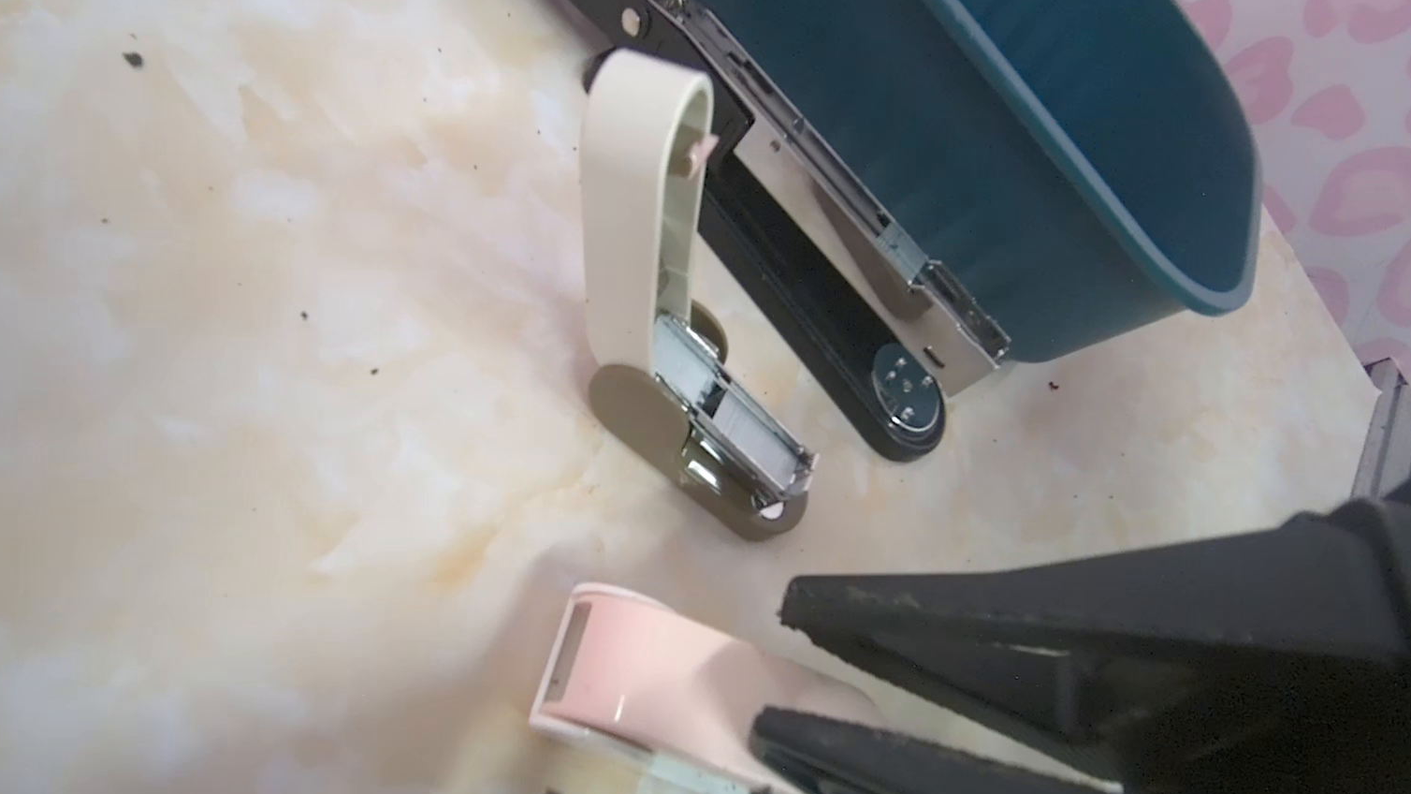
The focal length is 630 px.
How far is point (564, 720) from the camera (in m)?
0.116
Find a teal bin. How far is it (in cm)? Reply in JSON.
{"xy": [979, 46], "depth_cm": 16.3}
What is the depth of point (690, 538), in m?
0.161
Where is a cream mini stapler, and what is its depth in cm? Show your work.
Location: (667, 397)
Endpoints: (601, 67), (730, 527)
Span in pixels = √((730 - 601)² + (527 - 67)²) = 478 px
Actual span ≈ 10.2 cm
Depth = focal length · actual span / span in pixels = 630 · 10.2 / 478 = 13.4 cm
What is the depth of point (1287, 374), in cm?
37.7
